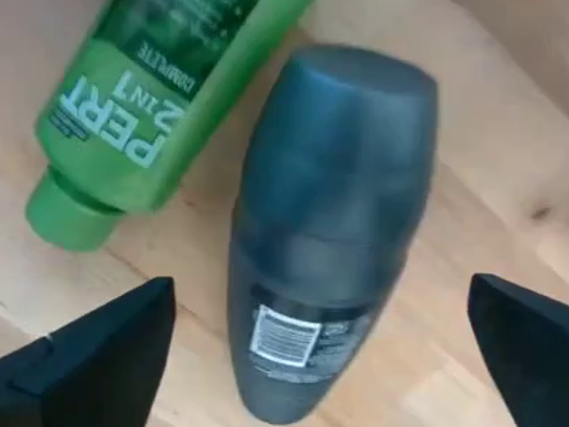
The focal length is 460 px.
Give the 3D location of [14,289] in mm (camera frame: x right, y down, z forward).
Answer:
(-88, 25, 152)

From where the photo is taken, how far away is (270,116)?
0.109 metres

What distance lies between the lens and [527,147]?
0.433 ft

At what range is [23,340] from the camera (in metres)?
0.159

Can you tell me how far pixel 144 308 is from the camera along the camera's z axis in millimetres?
87

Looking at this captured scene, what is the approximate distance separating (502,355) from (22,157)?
13.6cm

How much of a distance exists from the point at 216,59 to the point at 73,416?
2.82 inches

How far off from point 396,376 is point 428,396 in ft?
0.051

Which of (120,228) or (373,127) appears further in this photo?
(120,228)

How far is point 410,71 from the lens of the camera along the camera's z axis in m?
0.117

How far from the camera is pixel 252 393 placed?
13.9 cm

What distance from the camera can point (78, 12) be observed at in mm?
121

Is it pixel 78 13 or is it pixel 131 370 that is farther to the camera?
pixel 78 13

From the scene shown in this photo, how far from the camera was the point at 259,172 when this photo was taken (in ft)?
0.364

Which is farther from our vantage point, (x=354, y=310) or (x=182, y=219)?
(x=182, y=219)

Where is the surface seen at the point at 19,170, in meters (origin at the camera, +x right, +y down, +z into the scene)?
(-0.078, -0.013, 0.137)

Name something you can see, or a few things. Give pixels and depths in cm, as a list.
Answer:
- green bottle (169, 84): 10.0 cm
- grey oval bottle (327, 225): 10.5 cm

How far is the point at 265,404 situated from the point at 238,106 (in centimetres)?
8.9
